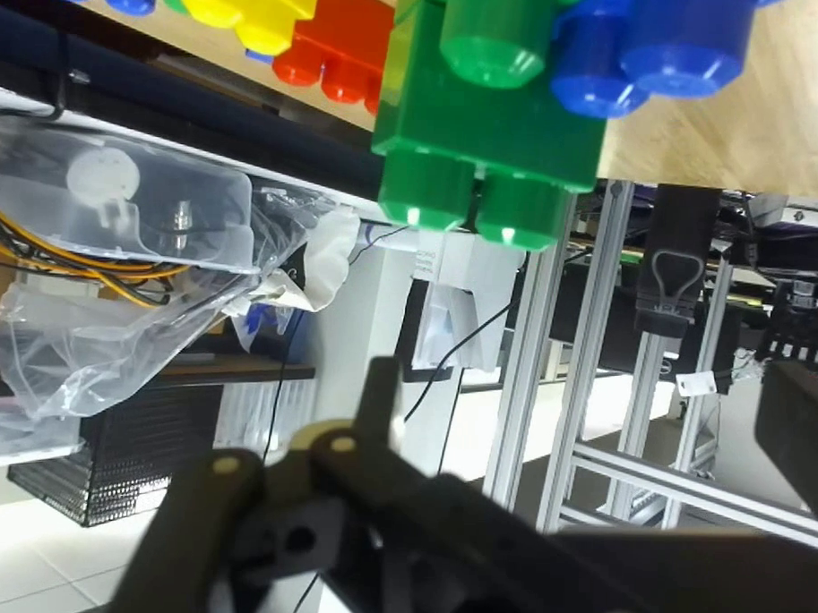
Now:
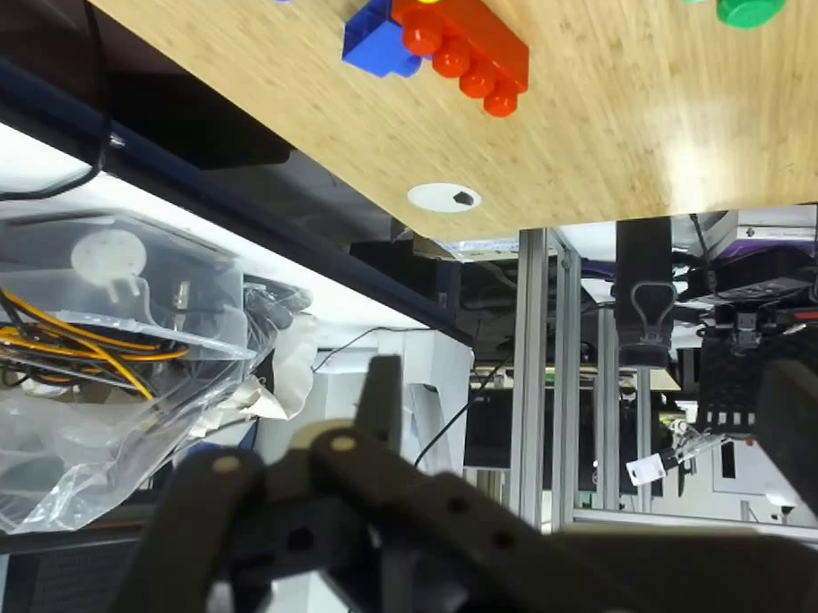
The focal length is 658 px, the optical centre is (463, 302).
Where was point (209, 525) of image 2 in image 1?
on the gripper
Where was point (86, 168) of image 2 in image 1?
[48, 107]
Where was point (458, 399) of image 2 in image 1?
[497, 302]
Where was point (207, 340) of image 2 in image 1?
[202, 261]
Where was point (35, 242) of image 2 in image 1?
[40, 152]
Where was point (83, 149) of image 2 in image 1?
[44, 82]
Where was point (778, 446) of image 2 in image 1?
on the gripper
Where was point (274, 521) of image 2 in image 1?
on the gripper
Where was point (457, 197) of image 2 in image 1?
hidden
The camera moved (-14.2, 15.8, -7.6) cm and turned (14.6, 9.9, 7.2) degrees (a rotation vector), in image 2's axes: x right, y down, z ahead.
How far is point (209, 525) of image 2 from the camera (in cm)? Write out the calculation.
Same point in image 1: it moves with the camera, so can't triangulate
Depth by eye ~ 9.3 cm
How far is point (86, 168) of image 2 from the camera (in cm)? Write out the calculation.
Same point in image 1: (48, 107)
Lens distortion: small
Without the rotation = (48, 107) rotated by (-14.6, -9.9, -7.2) degrees = (-127, 331)
Disparity in x = -127 - 86 = -213 px
Pixels from centre = -127 - 463 = -590 px
Depth = (focal length * move right - pixels from centre * move ahead) / disparity = (658 * (-14.2) - (-590) * (-7.6)) / (-213) = (-9343.6 - 4484) / (-213) = -13827.6 / (-213) = 64.9 cm
